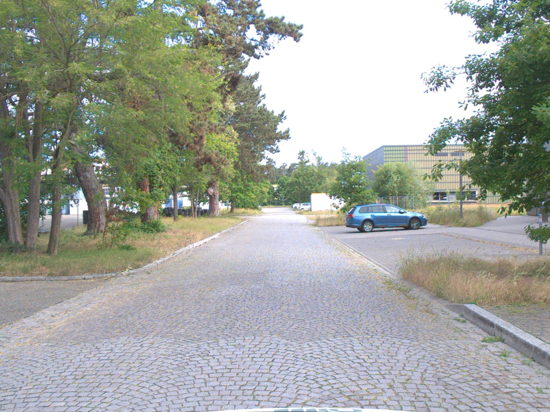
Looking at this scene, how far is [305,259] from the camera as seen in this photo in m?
16.0

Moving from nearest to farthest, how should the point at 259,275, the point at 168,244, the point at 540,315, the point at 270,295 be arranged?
1. the point at 540,315
2. the point at 270,295
3. the point at 259,275
4. the point at 168,244

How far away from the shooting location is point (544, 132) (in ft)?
28.5

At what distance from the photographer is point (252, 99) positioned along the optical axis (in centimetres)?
5014

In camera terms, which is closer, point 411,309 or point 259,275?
point 411,309

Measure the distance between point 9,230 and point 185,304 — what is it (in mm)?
9437

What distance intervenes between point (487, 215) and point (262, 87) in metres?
28.2

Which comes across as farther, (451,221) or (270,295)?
(451,221)

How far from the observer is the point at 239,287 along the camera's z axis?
10.5 meters

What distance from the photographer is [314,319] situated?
7444mm

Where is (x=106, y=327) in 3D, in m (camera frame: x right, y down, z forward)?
(-2.27, 1.55, 7.52)

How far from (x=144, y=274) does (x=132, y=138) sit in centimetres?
324

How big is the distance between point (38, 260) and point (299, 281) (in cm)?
755

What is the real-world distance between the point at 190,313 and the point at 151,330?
39.4 inches

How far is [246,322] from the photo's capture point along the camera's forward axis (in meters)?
7.28

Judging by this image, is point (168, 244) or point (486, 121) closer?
point (486, 121)

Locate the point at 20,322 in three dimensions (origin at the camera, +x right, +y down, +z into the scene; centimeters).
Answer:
(-370, 162, 818)

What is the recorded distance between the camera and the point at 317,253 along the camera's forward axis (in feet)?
58.2

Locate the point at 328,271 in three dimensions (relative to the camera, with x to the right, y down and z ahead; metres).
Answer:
(1.27, 1.48, 13.11)

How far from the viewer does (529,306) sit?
292 inches

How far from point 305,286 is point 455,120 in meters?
4.19

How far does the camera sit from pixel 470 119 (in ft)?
32.6

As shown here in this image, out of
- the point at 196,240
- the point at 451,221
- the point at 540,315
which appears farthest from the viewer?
the point at 451,221
